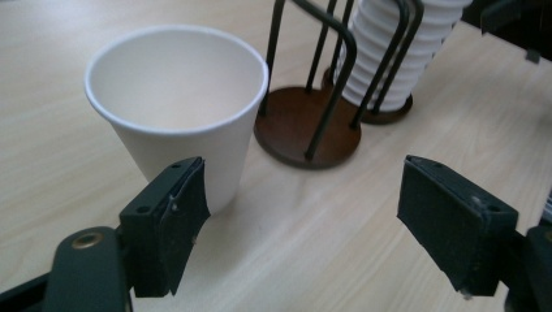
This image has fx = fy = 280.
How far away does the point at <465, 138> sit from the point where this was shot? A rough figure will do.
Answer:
Depth: 31 cm.
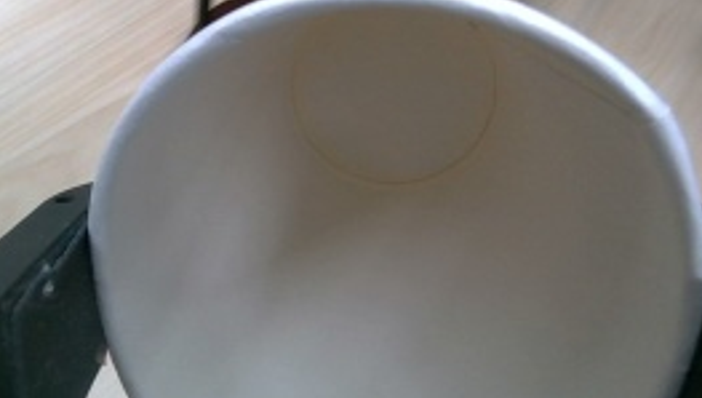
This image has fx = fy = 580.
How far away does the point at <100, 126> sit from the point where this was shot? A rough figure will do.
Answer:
Depth: 24 cm.
